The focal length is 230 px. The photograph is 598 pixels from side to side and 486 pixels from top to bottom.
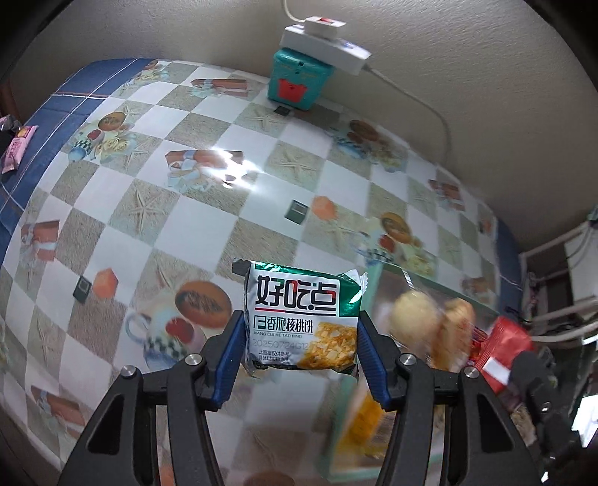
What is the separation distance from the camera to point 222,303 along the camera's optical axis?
0.192 meters

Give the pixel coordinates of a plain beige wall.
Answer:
(186, 29)

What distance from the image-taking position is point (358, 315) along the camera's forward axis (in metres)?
0.106

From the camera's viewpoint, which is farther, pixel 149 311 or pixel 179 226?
pixel 179 226

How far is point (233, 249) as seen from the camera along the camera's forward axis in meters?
0.209

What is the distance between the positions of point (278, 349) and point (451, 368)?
0.572 feet

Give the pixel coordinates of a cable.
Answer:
(429, 108)

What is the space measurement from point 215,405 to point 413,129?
17.71 inches

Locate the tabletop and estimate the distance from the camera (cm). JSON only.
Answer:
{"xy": [209, 239], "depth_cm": 20.5}

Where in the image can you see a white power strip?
[325,46]

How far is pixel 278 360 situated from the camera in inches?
3.86

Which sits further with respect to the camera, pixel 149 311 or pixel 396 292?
pixel 396 292

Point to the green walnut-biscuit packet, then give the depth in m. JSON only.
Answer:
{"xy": [302, 321], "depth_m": 0.102}

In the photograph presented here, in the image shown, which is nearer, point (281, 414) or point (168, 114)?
point (281, 414)

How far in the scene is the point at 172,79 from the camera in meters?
0.251

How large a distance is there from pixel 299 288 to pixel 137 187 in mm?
214

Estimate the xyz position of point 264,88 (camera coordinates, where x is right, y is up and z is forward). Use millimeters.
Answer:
(-53, 271, 294)

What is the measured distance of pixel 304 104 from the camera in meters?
0.286

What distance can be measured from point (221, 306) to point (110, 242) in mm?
133

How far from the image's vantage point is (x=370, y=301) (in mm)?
201

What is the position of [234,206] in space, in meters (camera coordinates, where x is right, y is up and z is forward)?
(-0.063, 0.050, 0.221)

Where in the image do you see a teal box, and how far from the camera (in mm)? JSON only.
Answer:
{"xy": [299, 80], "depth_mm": 242}

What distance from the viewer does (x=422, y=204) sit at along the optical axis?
31.1cm
